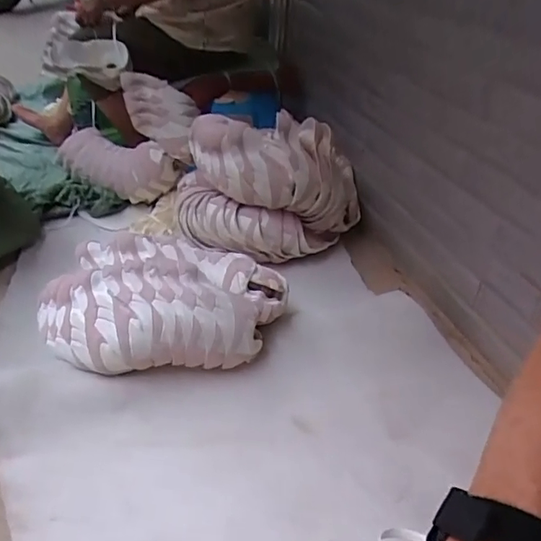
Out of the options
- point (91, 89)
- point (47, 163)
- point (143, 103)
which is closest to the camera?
point (143, 103)

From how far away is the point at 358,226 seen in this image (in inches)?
52.42

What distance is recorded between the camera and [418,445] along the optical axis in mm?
806

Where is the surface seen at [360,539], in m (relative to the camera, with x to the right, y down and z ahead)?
(0.120, 0.359, 0.682)

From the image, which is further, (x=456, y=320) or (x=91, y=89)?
(x=91, y=89)

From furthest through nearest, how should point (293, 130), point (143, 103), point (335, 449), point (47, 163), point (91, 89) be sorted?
point (47, 163)
point (91, 89)
point (143, 103)
point (293, 130)
point (335, 449)

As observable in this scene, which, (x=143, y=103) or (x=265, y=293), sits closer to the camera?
(x=265, y=293)

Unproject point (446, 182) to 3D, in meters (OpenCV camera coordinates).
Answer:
(0.374, -0.187, 1.089)

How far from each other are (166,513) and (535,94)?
938 mm

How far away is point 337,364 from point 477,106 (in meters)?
0.546

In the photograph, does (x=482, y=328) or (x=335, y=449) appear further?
(x=482, y=328)

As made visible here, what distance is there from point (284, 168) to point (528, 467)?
0.898m

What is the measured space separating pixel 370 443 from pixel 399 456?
0.048 m

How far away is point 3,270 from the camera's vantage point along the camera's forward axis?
1.253 meters

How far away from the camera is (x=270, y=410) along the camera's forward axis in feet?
2.861

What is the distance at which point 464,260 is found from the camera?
1002 mm

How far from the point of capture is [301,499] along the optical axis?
0.732 meters

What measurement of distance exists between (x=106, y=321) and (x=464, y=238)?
71.9cm

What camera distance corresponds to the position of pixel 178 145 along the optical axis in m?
1.334

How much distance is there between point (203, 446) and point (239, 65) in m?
1.159

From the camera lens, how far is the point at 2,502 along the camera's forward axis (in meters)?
0.736

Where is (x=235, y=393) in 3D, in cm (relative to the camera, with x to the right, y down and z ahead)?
(-6.1, 21.5, 89.4)

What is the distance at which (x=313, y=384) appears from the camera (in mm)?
921
